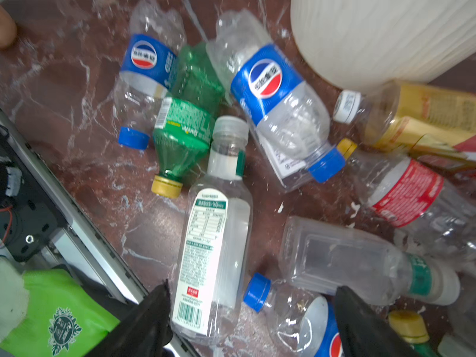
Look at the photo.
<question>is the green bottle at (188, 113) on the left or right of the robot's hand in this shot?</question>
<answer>left</answer>
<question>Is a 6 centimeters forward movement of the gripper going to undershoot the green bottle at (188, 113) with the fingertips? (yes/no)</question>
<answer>Yes</answer>
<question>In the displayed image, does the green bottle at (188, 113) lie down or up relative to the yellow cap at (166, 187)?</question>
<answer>up</answer>
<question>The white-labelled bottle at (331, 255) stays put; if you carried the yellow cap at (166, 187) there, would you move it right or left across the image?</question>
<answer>right</answer>
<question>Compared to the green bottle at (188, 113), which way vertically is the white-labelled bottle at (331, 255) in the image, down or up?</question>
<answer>down</answer>
